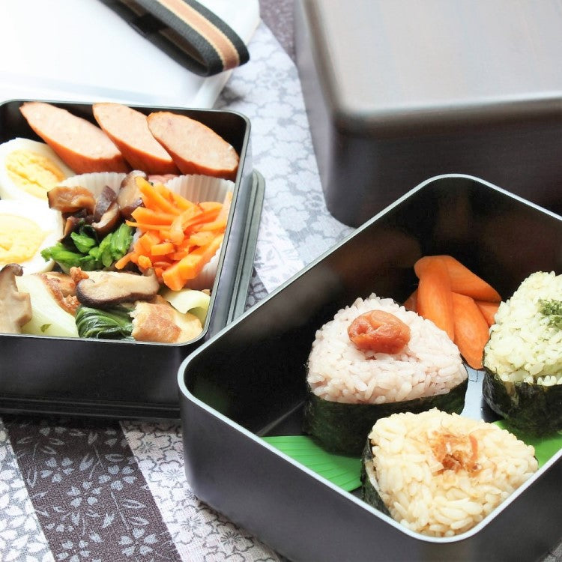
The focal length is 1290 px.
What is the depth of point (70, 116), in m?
0.567
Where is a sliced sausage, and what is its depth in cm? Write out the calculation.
Pixel: (73, 139)
Edge pixels: (22, 104), (127, 171)
Apparent size = sqrt((127 - 22)^2 + (171 - 104)^2) = 125 px
Actual size: about 5.4 cm
Distance from the camera = focal length * actual size / apparent size = 1290 * 5.4 / 125 = 55.7 cm
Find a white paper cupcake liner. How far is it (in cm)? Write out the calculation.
Pixel: (200, 195)
Edge pixels: (200, 175), (207, 288)
Apparent size = sqrt((207 - 200)^2 + (288 - 175)^2) = 113 px
Actual size: about 4.8 cm
Distance from the camera = focal length * actual size / apparent size = 1290 * 4.8 / 113 = 54.8 cm
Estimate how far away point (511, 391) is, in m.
0.469
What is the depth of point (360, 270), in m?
0.501
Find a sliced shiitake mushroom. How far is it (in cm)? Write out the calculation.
Pixel: (113, 287)
Edge pixels: (76, 287), (159, 286)
Apparent size = sqrt((159 - 76)^2 + (287 - 286)^2) = 83 px
Actual size: about 3.2 cm
Distance from the camera = focal length * actual size / apparent size = 1290 * 3.2 / 83 = 49.7 cm
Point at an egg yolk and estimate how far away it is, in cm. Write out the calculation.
Pixel: (33, 172)
Edge pixels: (6, 159), (57, 184)
Apparent size = sqrt((57 - 6)^2 + (184 - 159)^2) = 57 px
Actual size: about 2.5 cm
Distance from the camera = focal length * actual size / apparent size = 1290 * 2.5 / 57 = 56.6 cm
